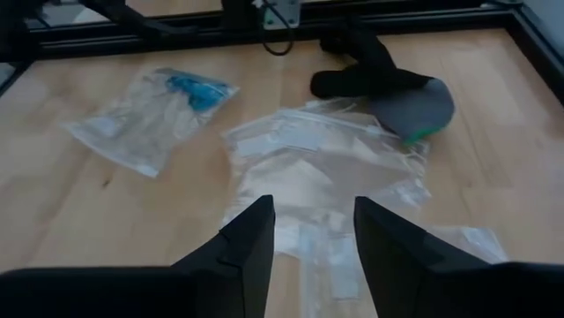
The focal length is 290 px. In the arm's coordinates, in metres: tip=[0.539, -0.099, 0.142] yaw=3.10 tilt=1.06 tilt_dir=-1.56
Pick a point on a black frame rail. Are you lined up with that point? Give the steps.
Black frame rail: pixel (397, 17)
Going straight down, the gripper lands at: (315, 301)
Error right in the image: about 0.135 m
Error up in the image: about 0.348 m
Image right, in the arm's axes = (cos(yaw), sin(yaw)) = (cos(3.10), sin(3.10)) = (-0.999, 0.042)
Image up, in the arm's axes = (-sin(yaw), cos(yaw)) = (-0.042, -0.999)
Move = error right * image right + error up * image up = 0.135 * (-0.999, 0.042) + 0.348 * (-0.042, -0.999) = (-0.149, -0.342) m
New position = tip + move = (0.539, -0.099) + (-0.149, -0.342) = (0.390, -0.441) m
Length of the move = sqrt((-0.149)^2 + (-0.342)^2) = 0.373 m
Lined up (within 0.02 m)? 0.373 >= 0.02, so no
